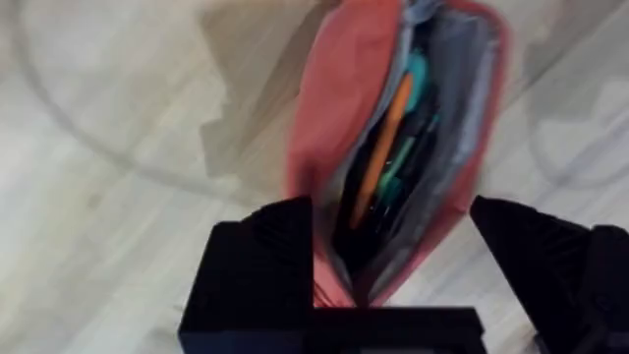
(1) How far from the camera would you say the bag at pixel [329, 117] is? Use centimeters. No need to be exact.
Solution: 20
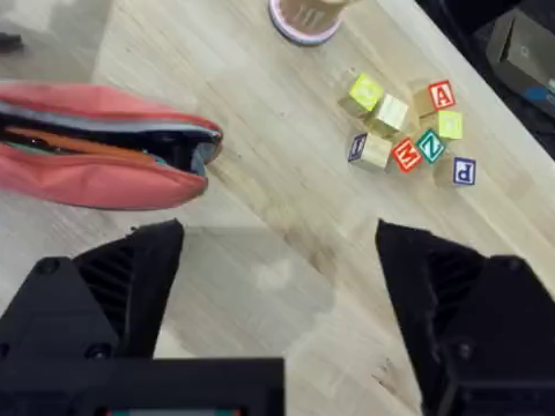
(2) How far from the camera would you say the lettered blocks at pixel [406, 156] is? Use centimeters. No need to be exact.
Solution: 44
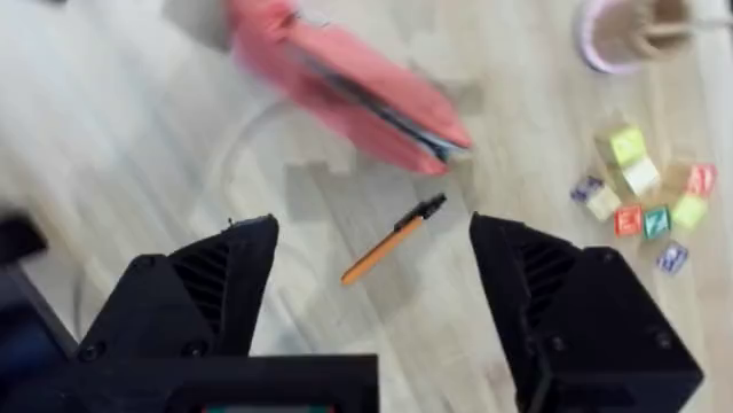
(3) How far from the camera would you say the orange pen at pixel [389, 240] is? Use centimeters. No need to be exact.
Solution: 45
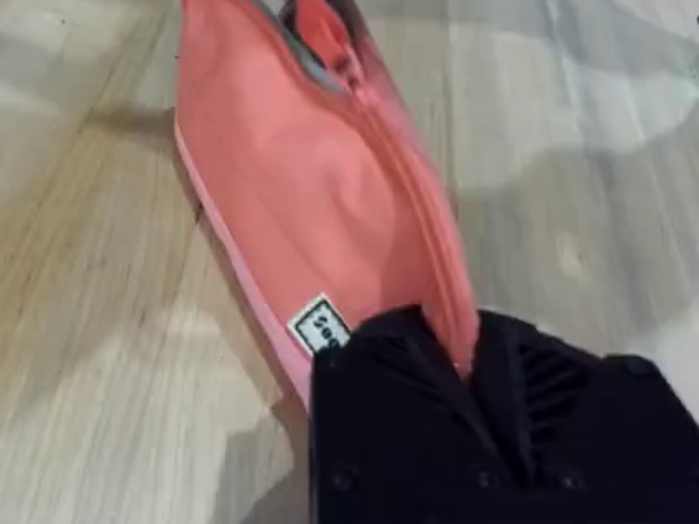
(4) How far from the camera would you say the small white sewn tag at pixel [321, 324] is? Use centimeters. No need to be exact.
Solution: 20
